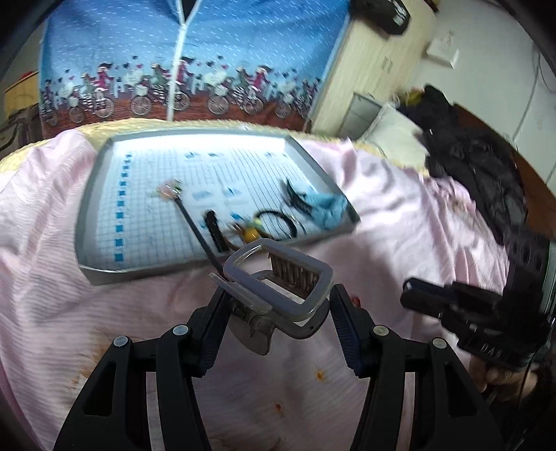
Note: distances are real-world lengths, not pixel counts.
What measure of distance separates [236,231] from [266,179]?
122 millimetres

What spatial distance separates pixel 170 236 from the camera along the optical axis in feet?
0.692

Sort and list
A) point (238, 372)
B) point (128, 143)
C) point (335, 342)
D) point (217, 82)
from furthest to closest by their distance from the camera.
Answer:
1. point (217, 82)
2. point (128, 143)
3. point (335, 342)
4. point (238, 372)

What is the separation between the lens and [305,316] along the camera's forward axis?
0.274ft

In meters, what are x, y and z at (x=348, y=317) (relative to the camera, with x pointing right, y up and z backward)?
(0.030, -0.037, -0.086)

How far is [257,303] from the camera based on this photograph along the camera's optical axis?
0.083 metres

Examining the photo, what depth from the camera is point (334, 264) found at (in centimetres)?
25.4

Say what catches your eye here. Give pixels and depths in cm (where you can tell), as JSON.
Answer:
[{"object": "grey tray", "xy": [139, 274], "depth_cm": 15.3}, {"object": "dark hair stick", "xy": [194, 225]}, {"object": "yellow bead", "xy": [251, 236]}, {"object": "blue clip", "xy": [323, 208], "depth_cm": 29.1}]

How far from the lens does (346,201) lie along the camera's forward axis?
29.4 cm

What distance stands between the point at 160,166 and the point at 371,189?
1.307ft

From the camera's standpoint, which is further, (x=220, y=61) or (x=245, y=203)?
(x=220, y=61)

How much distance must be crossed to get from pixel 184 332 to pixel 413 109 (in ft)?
4.332

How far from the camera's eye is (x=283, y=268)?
0.384 feet

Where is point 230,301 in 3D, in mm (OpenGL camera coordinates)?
(-24, -33, -98)

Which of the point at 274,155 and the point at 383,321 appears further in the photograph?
the point at 274,155

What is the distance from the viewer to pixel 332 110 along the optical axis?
1156 millimetres

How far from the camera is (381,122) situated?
0.823m

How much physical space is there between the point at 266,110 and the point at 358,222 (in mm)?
926
